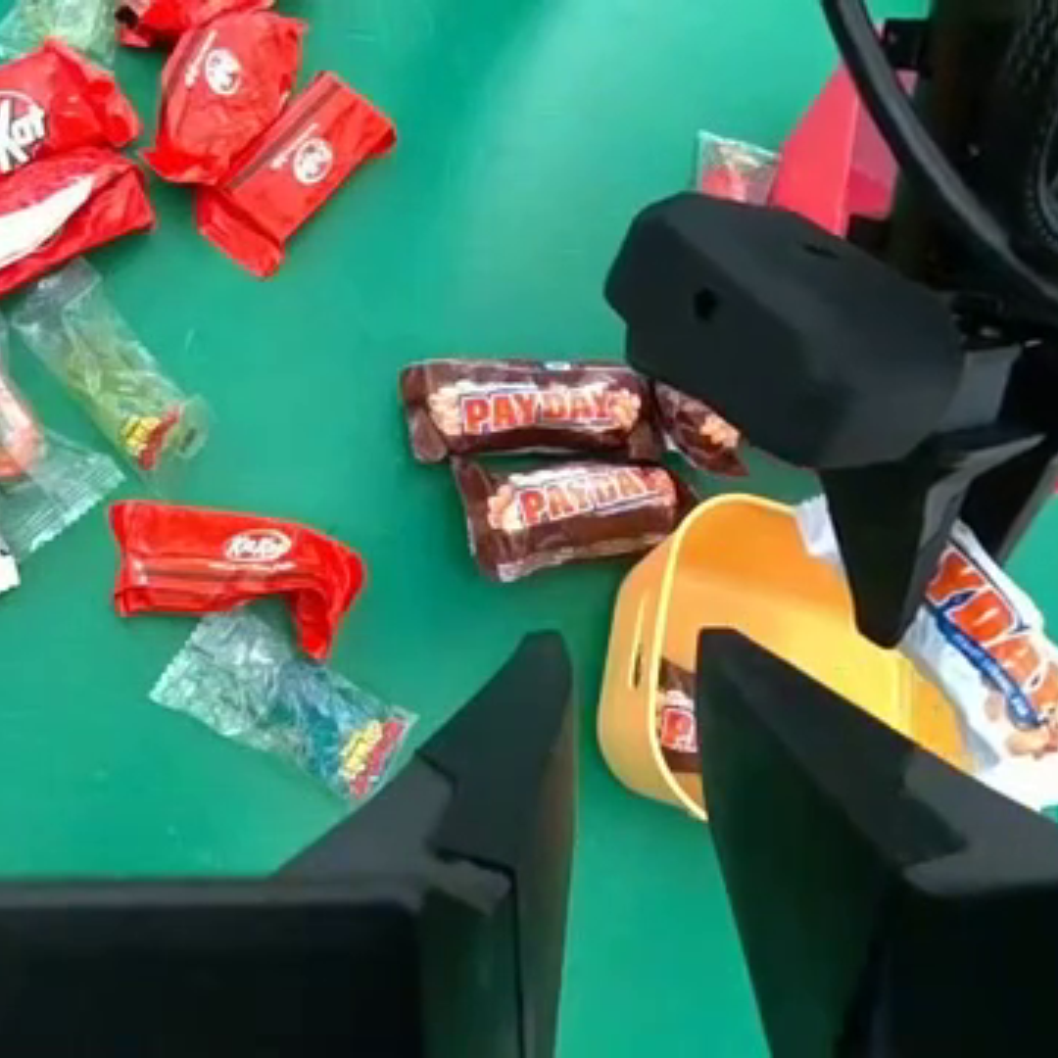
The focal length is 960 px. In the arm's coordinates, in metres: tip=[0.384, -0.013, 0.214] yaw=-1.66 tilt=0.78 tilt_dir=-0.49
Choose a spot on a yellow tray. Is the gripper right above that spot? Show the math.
Yellow tray: pixel (730, 574)
Spot straight below the gripper: (314, 799)
Gap right in the picture ≈ 0.148 m
Gap up in the picture ≈ 0.087 m
Picture right, in the arm's axes = (cos(yaw), sin(yaw)) = (cos(-1.66), sin(-1.66)) = (-0.089, -0.996)
Picture up, in the arm's axes = (-sin(yaw), cos(yaw)) = (0.996, -0.089)
Move = gap right · picture right + gap up · picture up = 0.148 · (-0.089, -0.996) + 0.087 · (0.996, -0.089) = (0.073, -0.155) m
New position = tip + move = (0.384, -0.013) + (0.073, -0.155) = (0.457, -0.168) m
Length of the move = √(0.073² + (-0.155)²) = 0.171 m
Lined up (within 0.02 m)? 0.171 ≥ 0.02, so no
